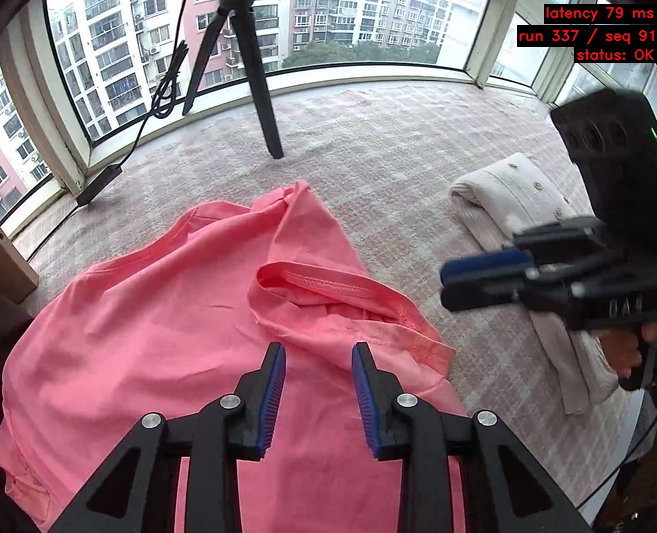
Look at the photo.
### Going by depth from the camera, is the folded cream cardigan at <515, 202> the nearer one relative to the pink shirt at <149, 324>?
no

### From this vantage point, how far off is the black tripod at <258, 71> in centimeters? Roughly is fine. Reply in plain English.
The black tripod at <258, 71> lies at roughly 18 cm from the camera.

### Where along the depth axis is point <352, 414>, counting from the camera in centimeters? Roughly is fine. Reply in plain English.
In this image, the depth of point <352, 414> is roughly 14 cm.

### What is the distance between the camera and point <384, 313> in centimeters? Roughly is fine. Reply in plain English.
Seen from the camera, point <384, 313> lies at a depth of 17 cm.

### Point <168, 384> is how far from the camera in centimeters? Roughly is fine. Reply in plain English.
The camera sees point <168, 384> at a depth of 13 cm.

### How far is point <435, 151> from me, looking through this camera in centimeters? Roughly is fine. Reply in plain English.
The estimated depth of point <435, 151> from the camera is 29 cm.

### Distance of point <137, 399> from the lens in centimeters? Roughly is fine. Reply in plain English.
The distance from the camera to point <137, 399> comes out to 12 cm.

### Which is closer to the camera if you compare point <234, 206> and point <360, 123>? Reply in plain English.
Of point <234, 206> and point <360, 123>, nearest the camera position is point <234, 206>.

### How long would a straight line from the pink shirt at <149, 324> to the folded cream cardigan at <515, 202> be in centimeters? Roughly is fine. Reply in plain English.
Going straight from the pink shirt at <149, 324> to the folded cream cardigan at <515, 202> covers 31 cm.

